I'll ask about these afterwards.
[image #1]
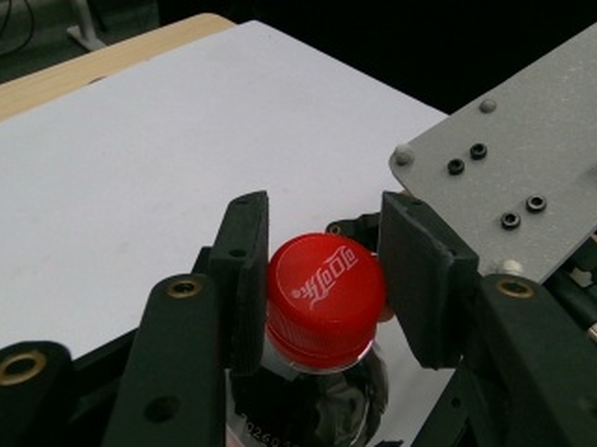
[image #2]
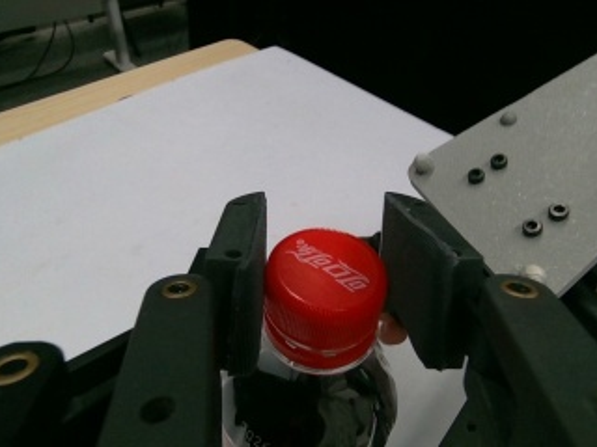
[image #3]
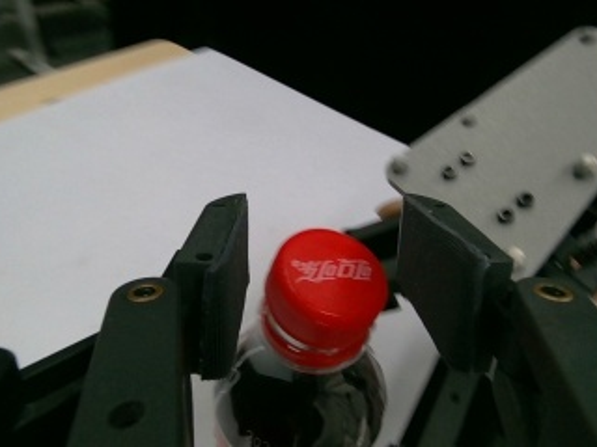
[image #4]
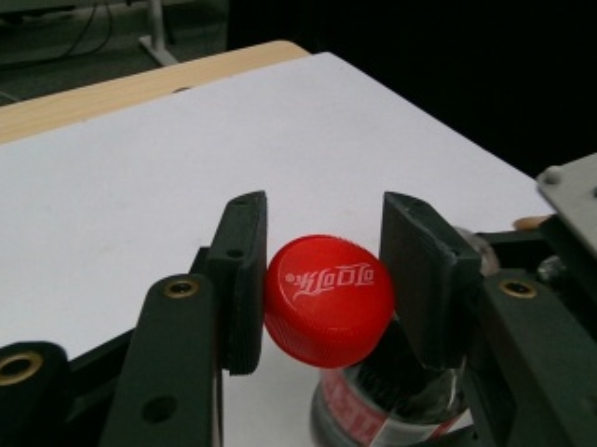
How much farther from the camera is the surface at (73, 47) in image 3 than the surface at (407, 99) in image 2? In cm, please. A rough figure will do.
70 centimeters.

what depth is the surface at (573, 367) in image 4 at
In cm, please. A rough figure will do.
6 centimeters.

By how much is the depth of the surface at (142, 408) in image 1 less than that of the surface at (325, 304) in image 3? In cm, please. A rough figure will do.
5 centimeters.

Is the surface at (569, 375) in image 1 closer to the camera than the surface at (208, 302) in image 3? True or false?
True.

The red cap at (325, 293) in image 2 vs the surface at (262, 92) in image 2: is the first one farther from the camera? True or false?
False.

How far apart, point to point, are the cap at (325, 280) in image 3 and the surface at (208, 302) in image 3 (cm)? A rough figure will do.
4 centimeters.

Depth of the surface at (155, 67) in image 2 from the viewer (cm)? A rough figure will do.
59 centimeters.

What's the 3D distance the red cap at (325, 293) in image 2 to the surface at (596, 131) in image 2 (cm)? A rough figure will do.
8 centimeters.

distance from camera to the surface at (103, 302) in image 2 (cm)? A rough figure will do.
32 centimeters.

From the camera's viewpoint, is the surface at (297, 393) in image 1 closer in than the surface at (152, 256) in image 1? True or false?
True.

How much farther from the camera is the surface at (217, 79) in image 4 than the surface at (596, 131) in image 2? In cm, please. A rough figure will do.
47 centimeters.

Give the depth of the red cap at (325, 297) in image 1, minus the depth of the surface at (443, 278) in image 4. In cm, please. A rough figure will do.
2 centimeters.

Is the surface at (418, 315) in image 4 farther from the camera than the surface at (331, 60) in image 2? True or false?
False.

